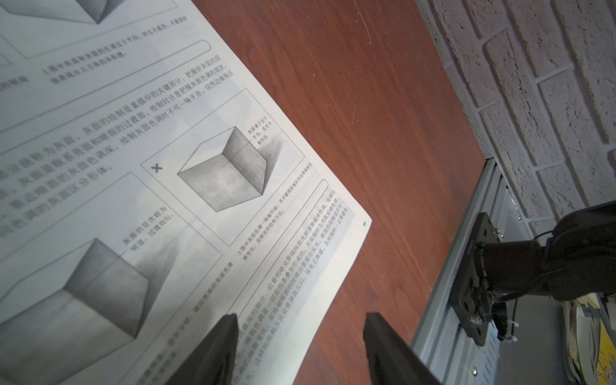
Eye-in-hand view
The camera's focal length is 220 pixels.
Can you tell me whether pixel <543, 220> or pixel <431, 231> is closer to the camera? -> pixel <431, 231>
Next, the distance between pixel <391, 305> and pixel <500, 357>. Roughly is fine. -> 9 inches
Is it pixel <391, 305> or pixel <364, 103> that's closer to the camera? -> pixel <391, 305>
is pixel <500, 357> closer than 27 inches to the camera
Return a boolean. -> true
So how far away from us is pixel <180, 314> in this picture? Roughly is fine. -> 4 inches
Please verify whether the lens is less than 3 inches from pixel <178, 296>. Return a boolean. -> false
